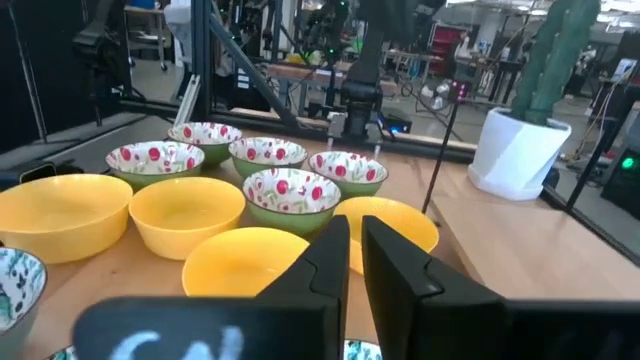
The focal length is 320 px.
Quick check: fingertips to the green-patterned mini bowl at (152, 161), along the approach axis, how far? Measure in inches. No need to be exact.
14
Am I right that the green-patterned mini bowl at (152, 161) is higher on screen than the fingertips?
yes
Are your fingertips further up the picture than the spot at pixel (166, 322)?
yes
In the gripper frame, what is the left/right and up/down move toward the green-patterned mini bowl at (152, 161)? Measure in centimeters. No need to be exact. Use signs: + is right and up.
[-26, -9]
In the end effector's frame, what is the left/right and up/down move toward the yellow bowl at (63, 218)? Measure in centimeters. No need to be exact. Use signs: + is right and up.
[-30, -12]
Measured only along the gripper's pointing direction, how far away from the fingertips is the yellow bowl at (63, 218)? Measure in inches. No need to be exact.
9
